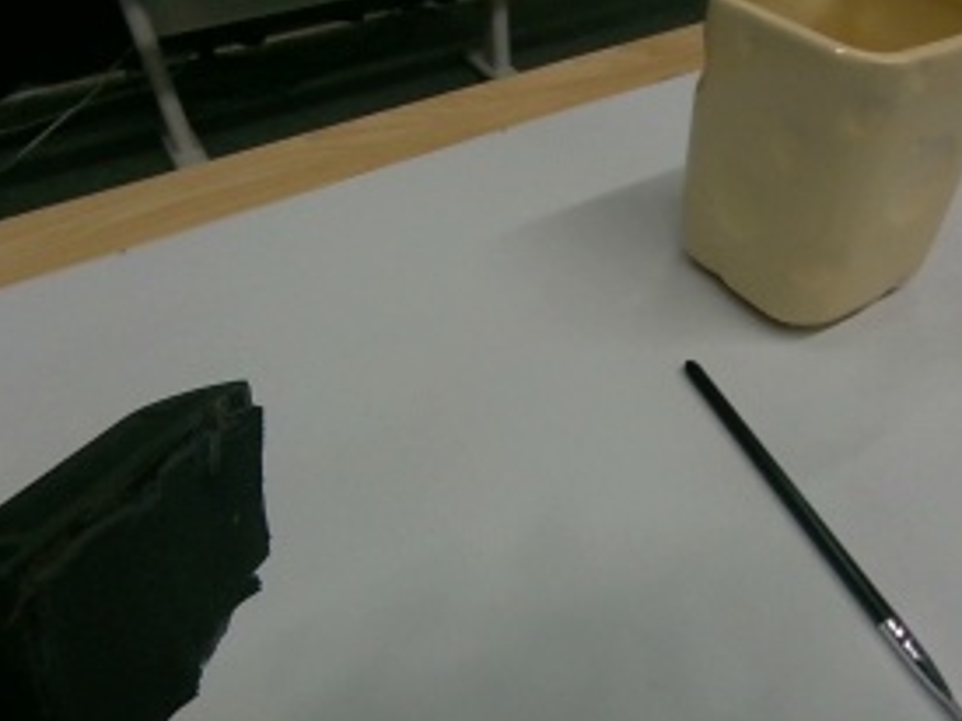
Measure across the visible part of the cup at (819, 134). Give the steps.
Physical size ≈ 9.9 cm
Endpoints: (699, 95), (958, 181)
Size in the image = √((958 − 699)² + (181 − 95)²) = 273 px
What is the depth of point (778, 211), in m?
0.268
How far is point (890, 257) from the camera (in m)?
0.286
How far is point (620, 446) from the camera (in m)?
0.261
